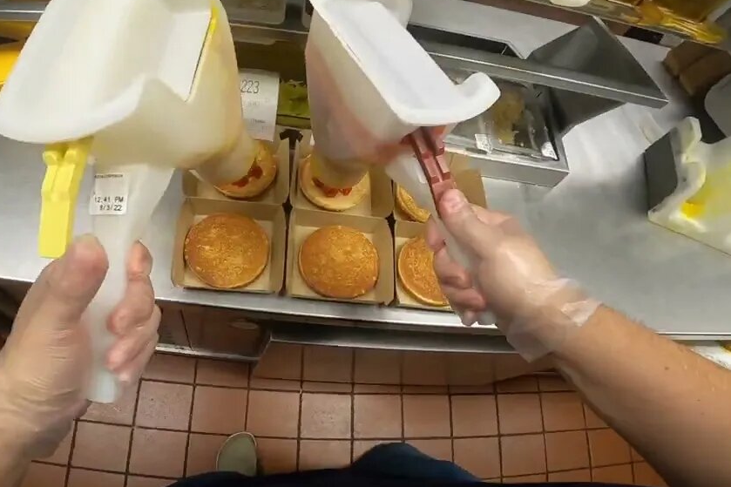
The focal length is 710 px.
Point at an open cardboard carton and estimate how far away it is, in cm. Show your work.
Pixel: (243, 209)
Endpoints: (176, 235), (287, 246)
Size in the image = √((287 - 176)² + (246 - 235)²) = 112 px
Real size ≈ 11.7 cm
Depth = focal length · real size / size in the image = 710 · 11.7 / 112 = 74.2 cm
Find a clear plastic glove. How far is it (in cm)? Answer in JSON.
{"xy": [54, 356], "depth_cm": 49.5}
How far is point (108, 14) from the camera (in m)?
0.472
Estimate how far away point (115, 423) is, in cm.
101.7
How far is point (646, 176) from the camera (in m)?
0.855
